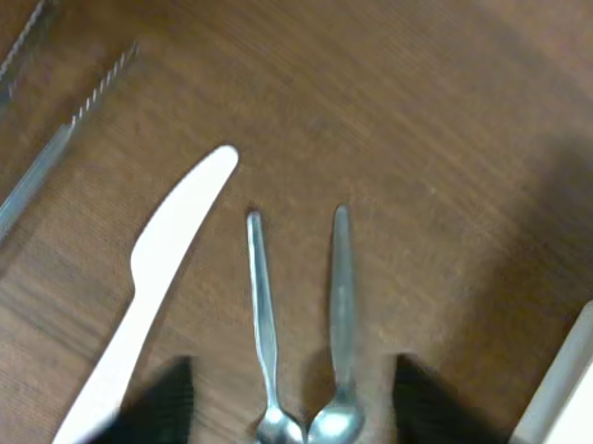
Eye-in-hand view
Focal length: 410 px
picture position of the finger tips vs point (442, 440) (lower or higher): higher
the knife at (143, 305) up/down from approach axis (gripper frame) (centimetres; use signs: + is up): -5.0
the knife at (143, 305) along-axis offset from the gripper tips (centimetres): 9.3
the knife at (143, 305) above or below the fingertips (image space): above
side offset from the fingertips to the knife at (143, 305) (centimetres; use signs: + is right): -7.4
